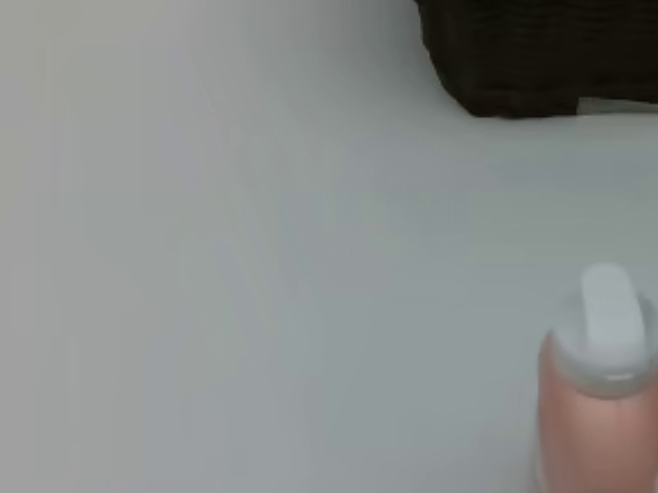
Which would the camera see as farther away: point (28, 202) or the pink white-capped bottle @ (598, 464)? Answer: Point (28, 202).
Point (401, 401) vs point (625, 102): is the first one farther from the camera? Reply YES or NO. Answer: NO.
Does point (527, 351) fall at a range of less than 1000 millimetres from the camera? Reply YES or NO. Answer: YES.
